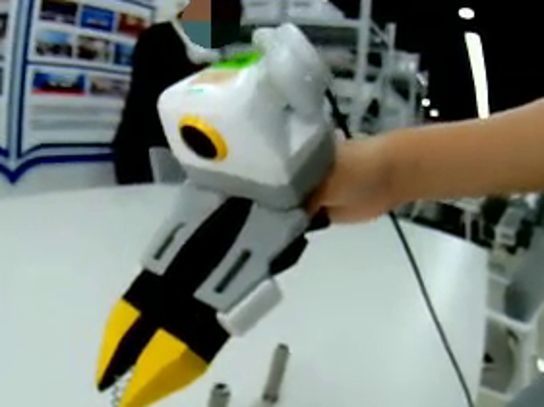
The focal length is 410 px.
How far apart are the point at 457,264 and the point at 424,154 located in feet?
3.235

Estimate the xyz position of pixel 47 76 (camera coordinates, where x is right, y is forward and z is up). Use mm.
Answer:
(-1246, 2090, 819)

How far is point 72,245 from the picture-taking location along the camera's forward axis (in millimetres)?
674

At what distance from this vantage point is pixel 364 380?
16.41 inches

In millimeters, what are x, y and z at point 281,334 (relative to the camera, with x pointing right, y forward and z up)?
(15, 491, -160)

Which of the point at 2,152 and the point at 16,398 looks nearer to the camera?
the point at 16,398

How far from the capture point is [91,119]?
2427 mm

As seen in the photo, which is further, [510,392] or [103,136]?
[103,136]

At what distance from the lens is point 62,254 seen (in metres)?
0.616

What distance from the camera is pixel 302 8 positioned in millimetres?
2601

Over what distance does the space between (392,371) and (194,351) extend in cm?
35.1

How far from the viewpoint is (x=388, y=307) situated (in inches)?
25.81

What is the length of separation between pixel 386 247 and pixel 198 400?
871mm

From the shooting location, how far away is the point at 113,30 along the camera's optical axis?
7.920 ft

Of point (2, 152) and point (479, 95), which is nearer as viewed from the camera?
point (2, 152)

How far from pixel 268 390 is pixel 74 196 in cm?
94.3

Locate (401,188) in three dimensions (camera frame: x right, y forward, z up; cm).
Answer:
(8.2, 25.2, 1.2)

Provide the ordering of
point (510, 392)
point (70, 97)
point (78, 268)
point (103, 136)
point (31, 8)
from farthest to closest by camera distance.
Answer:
point (103, 136) > point (70, 97) > point (31, 8) > point (510, 392) > point (78, 268)

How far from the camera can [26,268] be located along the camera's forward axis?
21.14 inches

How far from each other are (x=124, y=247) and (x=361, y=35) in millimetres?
2004

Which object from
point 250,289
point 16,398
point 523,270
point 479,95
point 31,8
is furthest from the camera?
point 479,95

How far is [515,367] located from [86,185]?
2520 millimetres

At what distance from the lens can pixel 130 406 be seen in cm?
16.9
